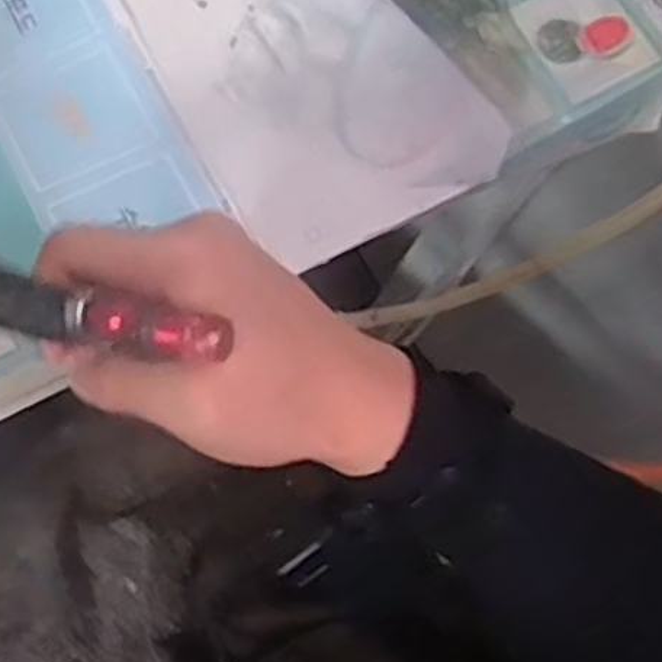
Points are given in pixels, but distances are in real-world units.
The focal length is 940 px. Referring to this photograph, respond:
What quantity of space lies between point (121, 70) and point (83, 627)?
1.203 feet

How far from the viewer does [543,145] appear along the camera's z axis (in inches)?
21.00

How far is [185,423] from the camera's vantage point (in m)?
0.307

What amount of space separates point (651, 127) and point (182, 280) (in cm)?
41.2

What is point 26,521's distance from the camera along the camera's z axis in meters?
0.626

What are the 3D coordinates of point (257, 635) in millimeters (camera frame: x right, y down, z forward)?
(-48, 190, 608)

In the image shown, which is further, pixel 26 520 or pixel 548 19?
pixel 26 520

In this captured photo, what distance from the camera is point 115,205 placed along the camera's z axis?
0.471 metres

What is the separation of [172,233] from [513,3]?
0.312 meters

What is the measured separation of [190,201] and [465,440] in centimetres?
19.8

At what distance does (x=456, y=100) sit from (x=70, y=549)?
380 mm

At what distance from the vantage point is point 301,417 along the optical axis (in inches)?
12.84

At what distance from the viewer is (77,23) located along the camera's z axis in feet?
1.632

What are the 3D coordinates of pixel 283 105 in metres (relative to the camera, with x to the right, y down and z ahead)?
(-0.025, -0.122, 0.502)

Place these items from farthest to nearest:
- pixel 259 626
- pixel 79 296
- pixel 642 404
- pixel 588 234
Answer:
pixel 642 404, pixel 259 626, pixel 588 234, pixel 79 296

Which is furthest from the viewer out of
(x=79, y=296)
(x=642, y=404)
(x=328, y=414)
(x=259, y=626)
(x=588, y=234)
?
(x=642, y=404)

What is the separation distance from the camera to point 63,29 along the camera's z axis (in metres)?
0.495

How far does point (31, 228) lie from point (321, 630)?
312mm

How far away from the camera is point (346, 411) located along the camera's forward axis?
33.8 centimetres

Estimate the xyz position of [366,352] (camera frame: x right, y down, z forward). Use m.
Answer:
(0.013, 0.007, 0.362)

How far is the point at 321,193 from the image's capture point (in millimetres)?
489

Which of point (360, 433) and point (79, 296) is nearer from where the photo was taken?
point (79, 296)

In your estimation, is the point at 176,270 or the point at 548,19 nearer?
the point at 176,270
